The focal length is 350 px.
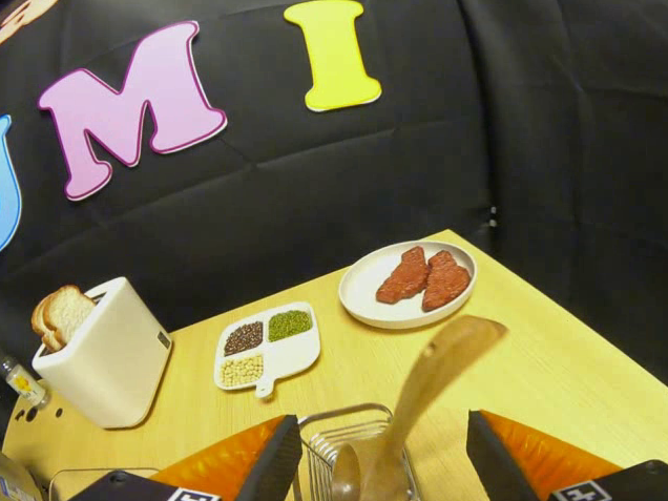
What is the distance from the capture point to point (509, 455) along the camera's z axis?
0.084 m

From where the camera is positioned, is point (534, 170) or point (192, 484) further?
point (534, 170)

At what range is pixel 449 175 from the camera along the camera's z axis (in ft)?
2.483

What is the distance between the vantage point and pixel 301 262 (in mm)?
719

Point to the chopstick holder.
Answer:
(358,466)

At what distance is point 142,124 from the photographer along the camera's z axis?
0.523m

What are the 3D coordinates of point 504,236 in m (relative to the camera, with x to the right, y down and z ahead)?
(0.462, -0.049, 0.839)

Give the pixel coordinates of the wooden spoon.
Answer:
[406,412]

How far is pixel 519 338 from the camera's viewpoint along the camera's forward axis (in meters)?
0.322

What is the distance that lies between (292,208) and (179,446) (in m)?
0.521

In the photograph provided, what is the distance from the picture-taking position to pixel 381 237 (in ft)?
2.489

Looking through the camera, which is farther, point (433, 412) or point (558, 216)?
point (558, 216)

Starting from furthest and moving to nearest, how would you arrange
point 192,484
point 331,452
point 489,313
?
1. point 489,313
2. point 331,452
3. point 192,484

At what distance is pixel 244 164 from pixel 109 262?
0.356 m

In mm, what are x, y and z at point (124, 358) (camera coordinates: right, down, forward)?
(-298, 160, 383)

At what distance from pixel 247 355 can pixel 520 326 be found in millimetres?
354

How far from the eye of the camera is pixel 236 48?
1.722ft

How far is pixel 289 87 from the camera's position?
586mm

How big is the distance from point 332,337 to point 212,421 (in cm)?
20.2
